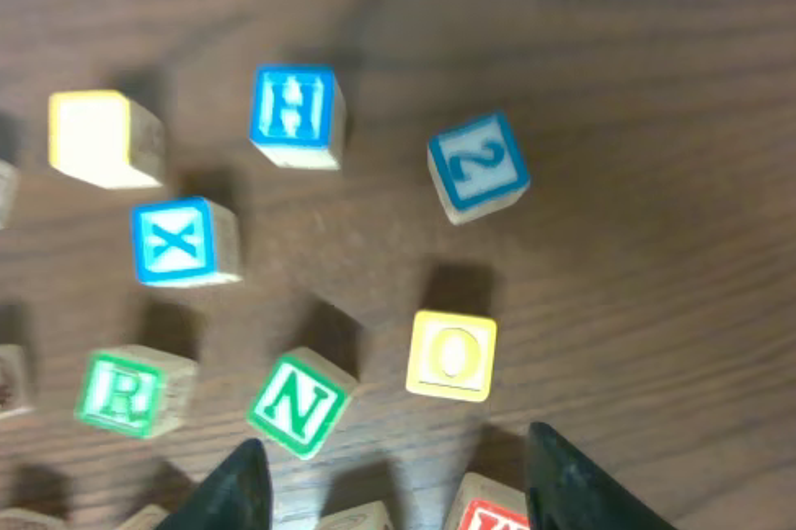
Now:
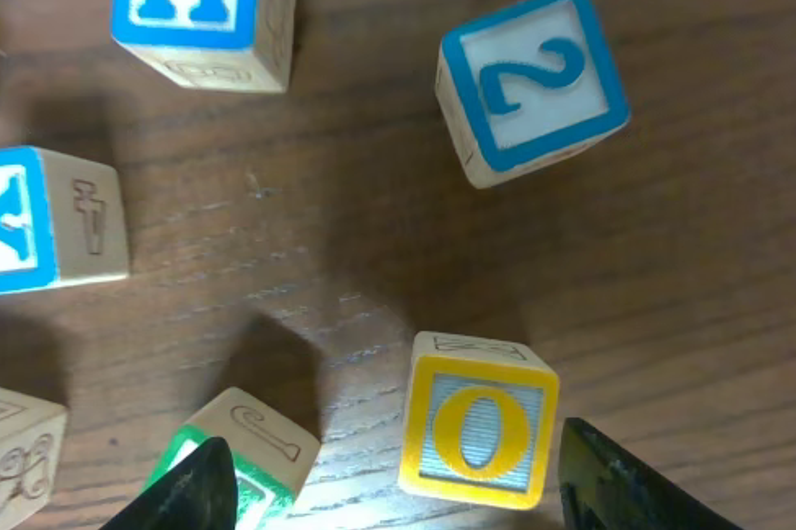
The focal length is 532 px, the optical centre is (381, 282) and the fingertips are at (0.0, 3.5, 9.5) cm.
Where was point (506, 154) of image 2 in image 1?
[464, 203]
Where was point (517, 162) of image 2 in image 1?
[471, 207]
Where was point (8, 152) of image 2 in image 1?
[189, 200]
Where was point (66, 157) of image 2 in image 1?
[216, 205]
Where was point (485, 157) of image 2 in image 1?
[453, 205]
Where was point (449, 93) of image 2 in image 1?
[433, 169]
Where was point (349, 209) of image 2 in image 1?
[377, 237]
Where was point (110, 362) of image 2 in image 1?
[228, 332]
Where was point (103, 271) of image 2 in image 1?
[232, 272]
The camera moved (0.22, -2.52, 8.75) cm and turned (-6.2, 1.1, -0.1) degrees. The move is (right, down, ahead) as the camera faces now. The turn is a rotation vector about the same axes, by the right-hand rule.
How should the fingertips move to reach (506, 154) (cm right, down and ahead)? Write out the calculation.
In image 1: (464, 203)
Lens distortion: small
Without the rotation = (464, 203) rotated by (6.2, -1.1, 0.1) degrees = (455, 143)
Parallax in x = 455 - 506 = -51 px
Pixels from centre = 455 - 381 = 74 px
Depth = (focal length * move right - pixels from centre * move ahead) / parallax = (532 * 0.22 - 74 * 8.75) / (-51) = (117.04 - 647.5) / (-51) = -530.46 / (-51) = 10.4 cm
Right of the camera = (x - centre x) * depth / focal length = (506 - 381) * 10.4 / 532 = 2.4 cm
Down from the camera = (y - centre y) * depth / focal length = (154 - 282) * 10.4 / 532 = -2.5 cm
From the fingertips = (right, down, depth) - fingertips = (2.4, -2.5, 10.4) - (0.0, 3.5, 9.5) = (2.4, -6.0, 0.9) cm
Would closing now pinch that exact spot? no
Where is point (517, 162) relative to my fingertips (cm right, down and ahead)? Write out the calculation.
In image 1: (471, 207)
Lens distortion: small
Without the rotation = (471, 207) rotated by (6.2, -1.1, 0.1) degrees = (463, 148)
Parallax in x = 463 - 517 = -54 px
Pixels from centre = 463 - 381 = 82 px
Depth = (focal length * move right - pixels from centre * move ahead) / parallax = (532 * 0.22 - 82 * 8.75) / (-54) = (117.04 - 717.5) / (-54) = -600.46 / (-54) = 11.1 cm
Right of the camera = (x - centre x) * depth / focal length = (517 - 381) * 11.1 / 532 = 2.8 cm
Down from the camera = (y - centre y) * depth / focal length = (162 - 282) * 11.1 / 532 = -2.5 cm
From the fingertips = (right, down, depth) - fingertips = (2.8, -2.5, 11.1) - (0.0, 3.5, 9.5) = (2.8, -6.0, 1.6) cm
Would closing now pinch that exact spot? no
